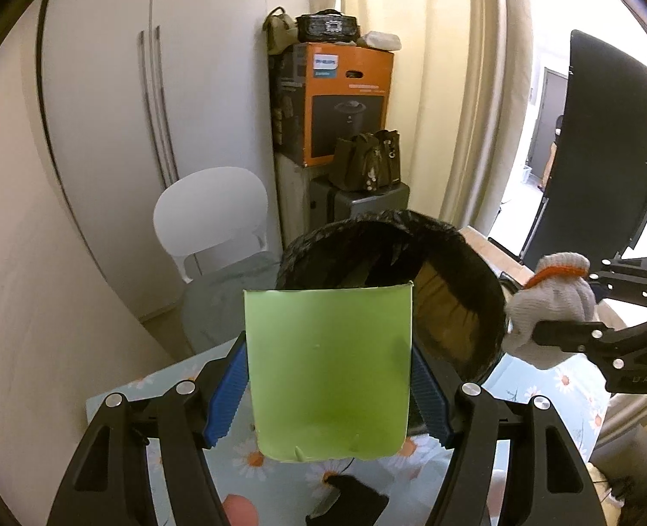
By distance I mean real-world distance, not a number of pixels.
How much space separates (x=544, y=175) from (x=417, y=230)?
14.638 ft

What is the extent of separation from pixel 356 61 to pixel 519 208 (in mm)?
2651

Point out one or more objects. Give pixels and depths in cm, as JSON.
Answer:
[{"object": "flat green card", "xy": [328, 377], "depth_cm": 10.2}]

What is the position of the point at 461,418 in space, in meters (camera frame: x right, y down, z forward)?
(0.042, 0.047, 0.062)

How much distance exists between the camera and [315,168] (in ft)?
3.66

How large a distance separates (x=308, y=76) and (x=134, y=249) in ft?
3.49

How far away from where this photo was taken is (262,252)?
1012 mm

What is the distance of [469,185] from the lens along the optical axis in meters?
0.85

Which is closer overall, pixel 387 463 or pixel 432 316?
pixel 387 463

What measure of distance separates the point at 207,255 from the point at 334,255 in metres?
1.13

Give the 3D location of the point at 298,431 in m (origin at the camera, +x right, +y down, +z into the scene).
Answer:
(-0.011, 0.074, 0.099)

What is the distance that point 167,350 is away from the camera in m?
1.17

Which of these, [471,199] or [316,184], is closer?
[471,199]

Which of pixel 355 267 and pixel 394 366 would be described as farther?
pixel 355 267

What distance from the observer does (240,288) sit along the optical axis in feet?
2.88

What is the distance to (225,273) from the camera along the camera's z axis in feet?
3.04

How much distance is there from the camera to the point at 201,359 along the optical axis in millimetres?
371

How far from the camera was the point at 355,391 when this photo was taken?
0.10 metres
